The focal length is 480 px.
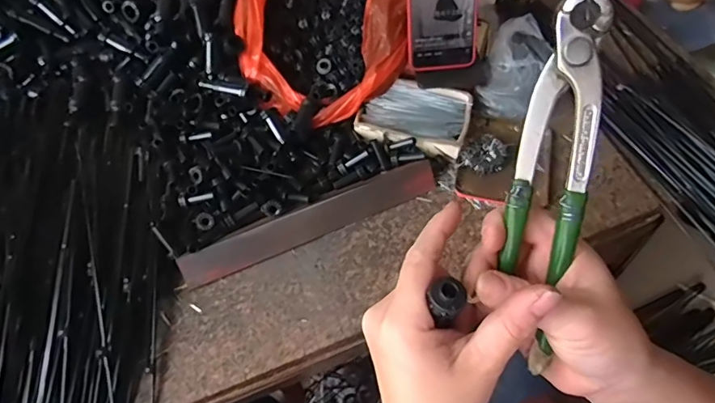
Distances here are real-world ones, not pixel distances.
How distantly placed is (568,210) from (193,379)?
36.6 cm

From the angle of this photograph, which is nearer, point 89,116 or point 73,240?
point 73,240

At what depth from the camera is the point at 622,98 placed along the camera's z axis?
581mm

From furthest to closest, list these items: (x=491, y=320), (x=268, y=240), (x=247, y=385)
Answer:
(x=268, y=240), (x=247, y=385), (x=491, y=320)

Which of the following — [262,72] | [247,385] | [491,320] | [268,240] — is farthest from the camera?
[262,72]

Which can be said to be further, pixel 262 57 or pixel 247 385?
pixel 262 57

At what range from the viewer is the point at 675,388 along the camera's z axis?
263mm

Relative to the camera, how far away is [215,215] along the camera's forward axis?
0.52 m

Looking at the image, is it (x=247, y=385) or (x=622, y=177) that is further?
(x=622, y=177)

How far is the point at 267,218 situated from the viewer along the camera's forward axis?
50.9cm

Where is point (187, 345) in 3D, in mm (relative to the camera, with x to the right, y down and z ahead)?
(-165, 140, 465)

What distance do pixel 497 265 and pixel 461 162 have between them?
0.984 ft

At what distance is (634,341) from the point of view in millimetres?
247

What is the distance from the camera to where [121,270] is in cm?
47.1

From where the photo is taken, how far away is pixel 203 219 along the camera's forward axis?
503mm

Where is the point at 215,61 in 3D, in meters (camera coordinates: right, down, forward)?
(-0.166, -0.164, 0.560)

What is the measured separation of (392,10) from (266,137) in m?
0.21

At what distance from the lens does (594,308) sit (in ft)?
0.79

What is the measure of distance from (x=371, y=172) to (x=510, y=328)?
336 mm

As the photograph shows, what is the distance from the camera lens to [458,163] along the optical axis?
555 mm

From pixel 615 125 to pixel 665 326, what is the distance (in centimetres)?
92.2

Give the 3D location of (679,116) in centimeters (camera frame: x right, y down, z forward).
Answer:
(38.4, -10.1, 57.1)

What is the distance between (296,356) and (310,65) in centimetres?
34.6
